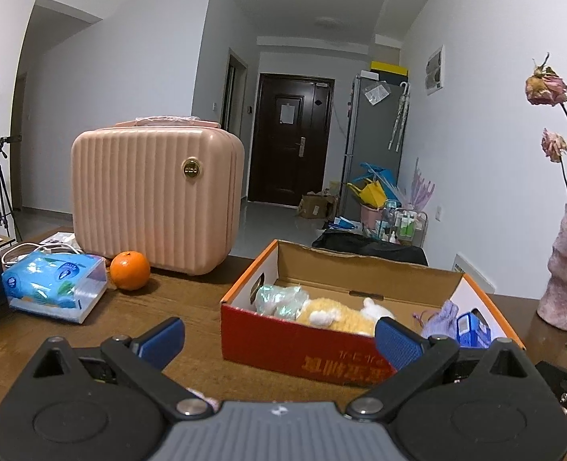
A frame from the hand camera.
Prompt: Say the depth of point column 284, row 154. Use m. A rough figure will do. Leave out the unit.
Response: 4.70

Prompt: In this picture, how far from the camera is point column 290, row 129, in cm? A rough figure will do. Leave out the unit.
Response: 459

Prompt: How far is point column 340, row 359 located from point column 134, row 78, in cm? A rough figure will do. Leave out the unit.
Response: 314

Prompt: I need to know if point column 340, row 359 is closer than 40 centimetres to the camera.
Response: Yep

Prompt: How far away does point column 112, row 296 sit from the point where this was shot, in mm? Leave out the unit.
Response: 379

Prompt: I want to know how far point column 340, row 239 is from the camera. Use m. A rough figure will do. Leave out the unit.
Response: 1.23

